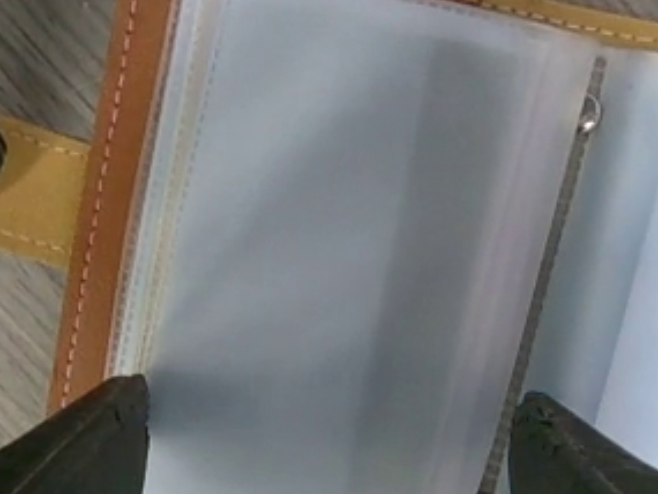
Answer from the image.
> How much is the distance from the spot at pixel 465,492 to the spot at pixel 84,213? Use millimeters.
81
> Depth to the spot at pixel 481,444, please. Use millimeters.
155
> distance the spot at pixel 522,243 and the spot at pixel 183,425
Use millimeters.
66
> Let me know the depth of the spot at pixel 183,425. Use millimeters.
156
> what's the real distance the spot at pixel 435,474 to the spot at pixel 481,444
Use millimeters.
10
> Work out how far the spot at pixel 84,213 is from the camera's viewpoint. Use millimeters.
154
